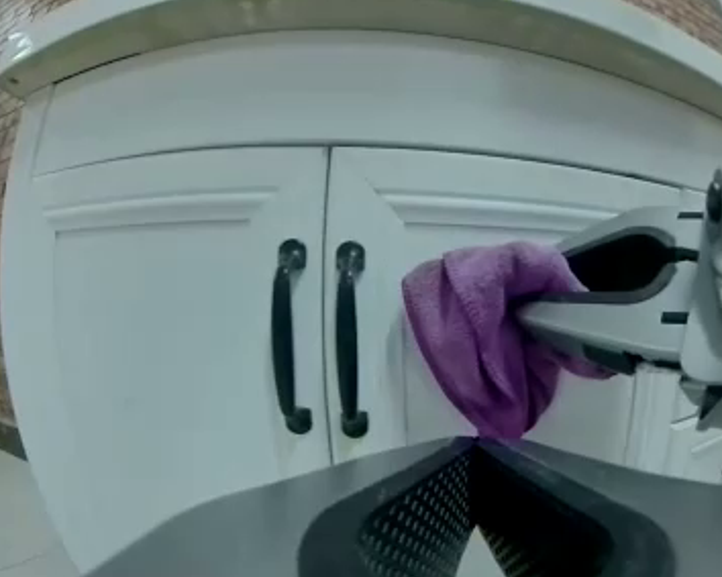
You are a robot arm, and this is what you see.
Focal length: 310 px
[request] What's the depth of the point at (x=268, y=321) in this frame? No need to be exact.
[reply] It's roughly 0.21 m from the lens.
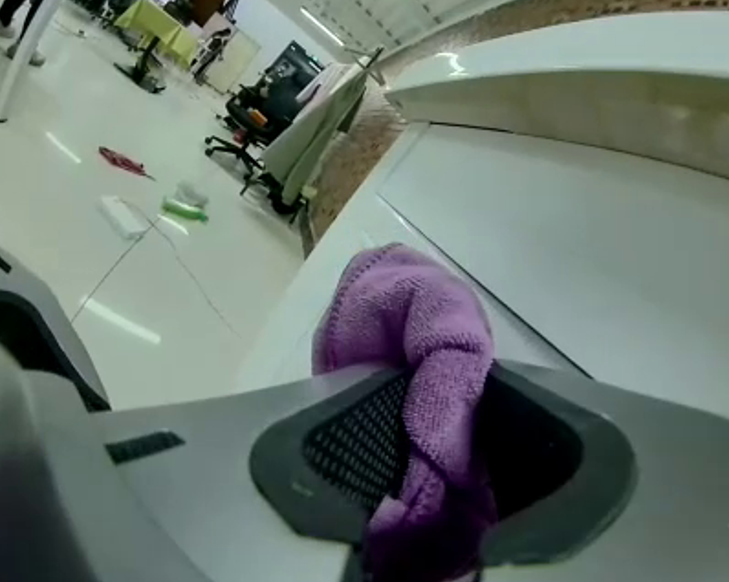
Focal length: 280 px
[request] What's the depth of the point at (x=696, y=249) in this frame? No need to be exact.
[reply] It's roughly 0.05 m from the lens.
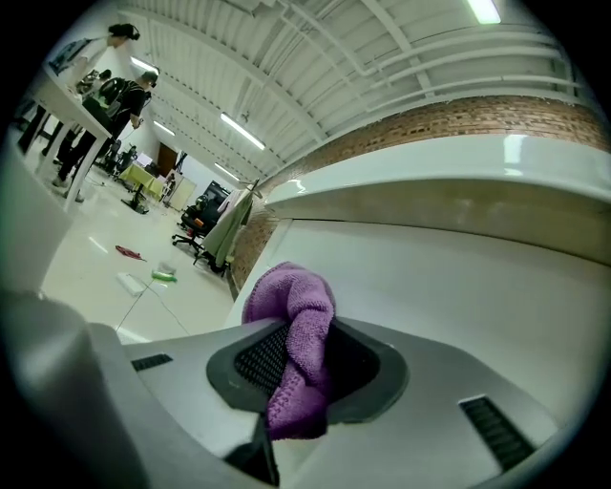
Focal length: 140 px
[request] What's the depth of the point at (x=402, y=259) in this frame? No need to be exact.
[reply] It's roughly 0.09 m from the lens.
